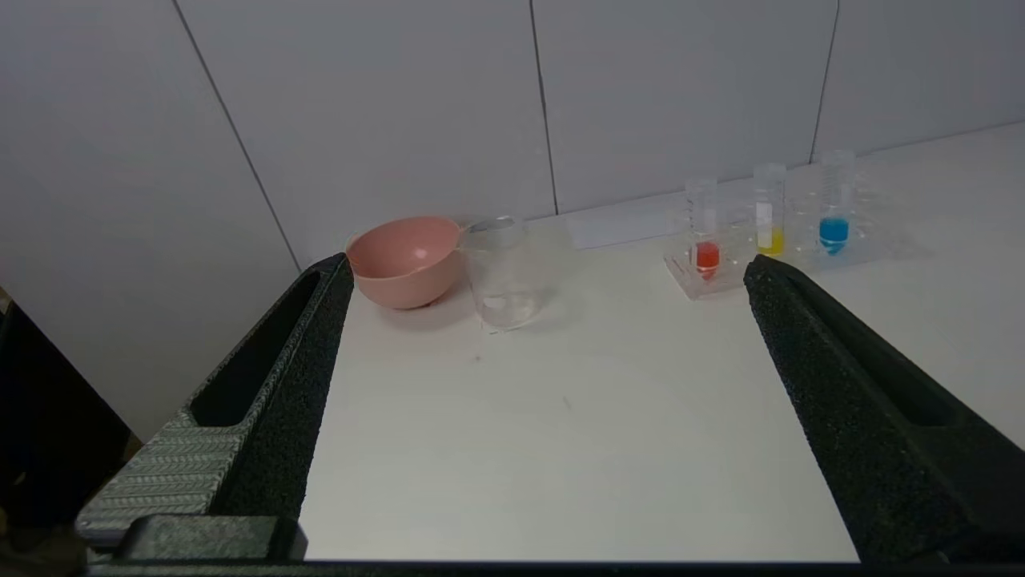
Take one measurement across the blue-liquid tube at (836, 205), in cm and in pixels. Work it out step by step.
Real size ≈ 11.2 cm
Edge pixels: (835, 253), (838, 151)
Size in the image = √((838 - 835)² + (253 - 151)²) = 102 px
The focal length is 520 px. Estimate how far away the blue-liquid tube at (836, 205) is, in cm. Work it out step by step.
Distance from the camera = focal length × real size / size in the image = 520 × 11.2 / 102 = 57.1 cm
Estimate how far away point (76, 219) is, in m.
0.692
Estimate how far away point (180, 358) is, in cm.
86.0
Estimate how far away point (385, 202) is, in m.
0.743
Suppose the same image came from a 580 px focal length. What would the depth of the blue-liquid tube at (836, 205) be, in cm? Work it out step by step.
Distance from the camera = focal length × real size / size in the image = 580 × 11.2 / 102 = 63.7 cm
